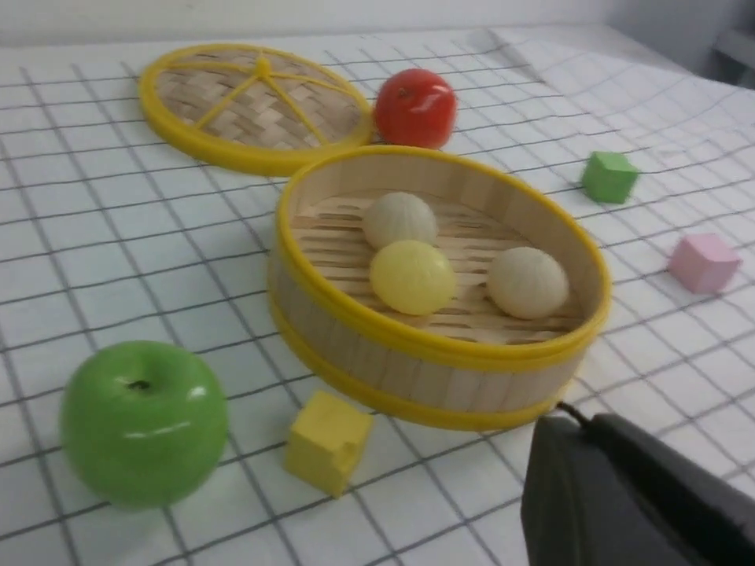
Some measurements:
In a mirror-image copy of this picture, where would the green apple be relative to the pink cube seen at <705, 262>: left or right? Answer in JSON.
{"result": "right"}
With focus locked on the green apple, does the green cube seen at <611, 174> sit behind the focus or in front of the focus? Answer in JSON.
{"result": "behind the focus"}
Moving the center of a region of interest from the pink cube seen at <705, 262> over to the green apple, is the horizontal move to the left or right? Answer in JSON.
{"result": "left"}
